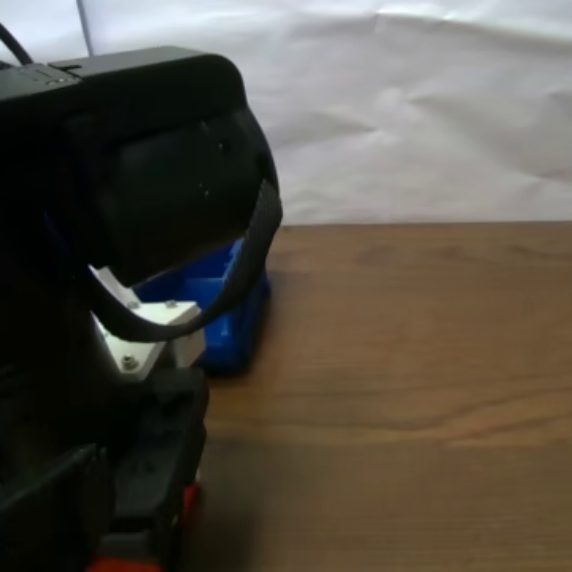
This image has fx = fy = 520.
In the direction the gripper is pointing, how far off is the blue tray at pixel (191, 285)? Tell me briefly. Something like 34.7 cm.
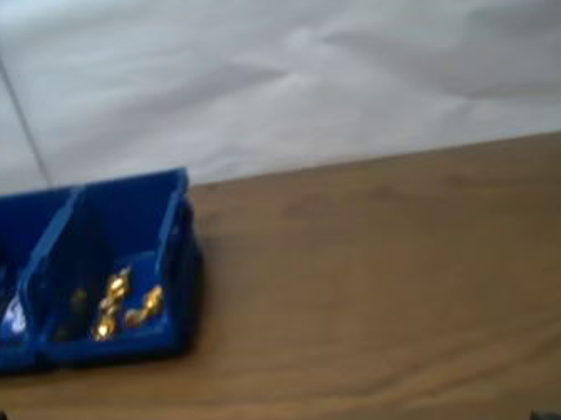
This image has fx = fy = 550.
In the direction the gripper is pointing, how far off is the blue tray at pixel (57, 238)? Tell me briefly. Something like 28.5 cm.
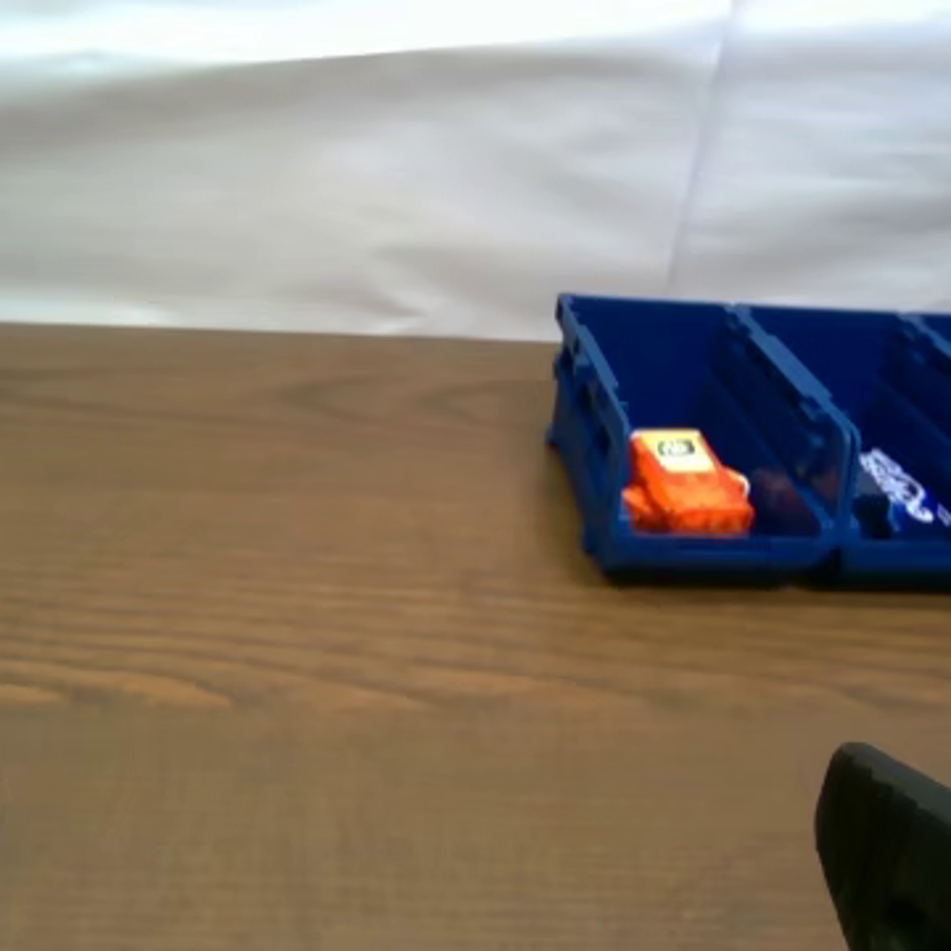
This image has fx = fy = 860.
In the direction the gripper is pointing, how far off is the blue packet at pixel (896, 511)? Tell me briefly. Something like 29.2 cm.
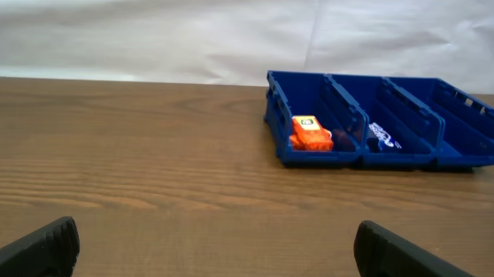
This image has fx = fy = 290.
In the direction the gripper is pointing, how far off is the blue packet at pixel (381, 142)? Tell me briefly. Something like 28.9 cm.
